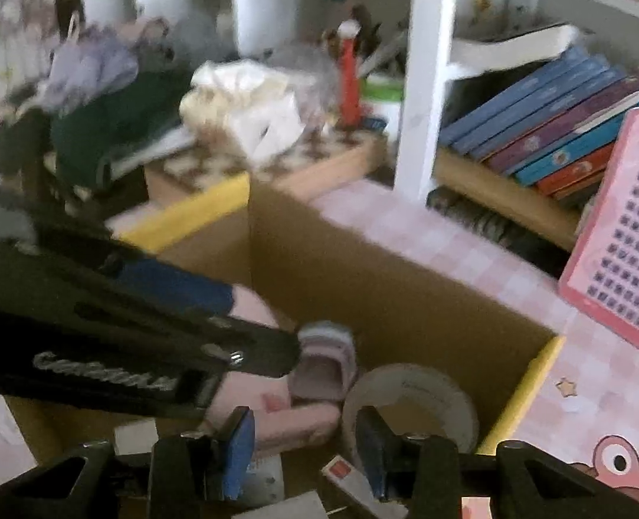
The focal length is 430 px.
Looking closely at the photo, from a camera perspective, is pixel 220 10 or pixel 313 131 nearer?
pixel 313 131

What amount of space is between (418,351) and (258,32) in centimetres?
70.4

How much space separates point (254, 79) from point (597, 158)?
40.7 cm

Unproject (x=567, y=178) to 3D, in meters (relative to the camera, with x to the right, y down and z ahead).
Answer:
(0.295, -0.103, 0.461)

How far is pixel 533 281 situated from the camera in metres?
0.42

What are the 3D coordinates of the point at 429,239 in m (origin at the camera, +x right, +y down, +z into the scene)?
(0.120, -0.024, 0.474)

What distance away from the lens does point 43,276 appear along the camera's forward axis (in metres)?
0.09

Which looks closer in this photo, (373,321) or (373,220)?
(373,321)

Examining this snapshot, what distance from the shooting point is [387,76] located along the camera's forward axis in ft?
1.99

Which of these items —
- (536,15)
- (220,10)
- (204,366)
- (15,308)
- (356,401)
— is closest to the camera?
(15,308)

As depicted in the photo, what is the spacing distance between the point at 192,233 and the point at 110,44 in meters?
0.53

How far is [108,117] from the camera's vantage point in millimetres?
548

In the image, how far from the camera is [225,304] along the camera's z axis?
18.6cm

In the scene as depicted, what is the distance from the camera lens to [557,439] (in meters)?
0.28

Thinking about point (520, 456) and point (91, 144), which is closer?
point (520, 456)

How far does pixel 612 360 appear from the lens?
1.123 feet

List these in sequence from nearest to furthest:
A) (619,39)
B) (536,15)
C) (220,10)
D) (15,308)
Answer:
(15,308) < (619,39) < (536,15) < (220,10)

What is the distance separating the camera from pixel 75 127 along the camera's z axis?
55.4 centimetres

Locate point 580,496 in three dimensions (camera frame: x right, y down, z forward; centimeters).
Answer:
(4.6, 3.9, 5.8)

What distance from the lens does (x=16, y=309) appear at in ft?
0.23

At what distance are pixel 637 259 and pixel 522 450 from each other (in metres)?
0.39

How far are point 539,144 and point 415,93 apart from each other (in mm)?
162

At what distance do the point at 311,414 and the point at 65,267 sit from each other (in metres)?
0.18
